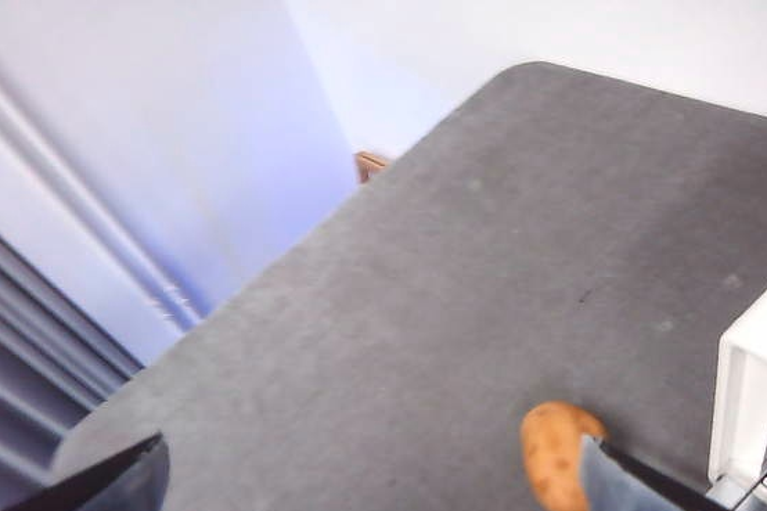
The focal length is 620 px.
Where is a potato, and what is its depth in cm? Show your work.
Position in the image: (557, 459)
Opposite edges: (546, 510), (569, 403)
Apparent span = √((569 − 546)² + (510 − 403)²) = 109 px
True span ≈ 7.9 cm
Distance from the camera = focal length × true span / apparent span = 620 × 7.9 / 109 = 44.9 cm
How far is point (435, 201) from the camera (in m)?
0.706
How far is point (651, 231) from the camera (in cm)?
58.1
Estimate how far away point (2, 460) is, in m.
1.317
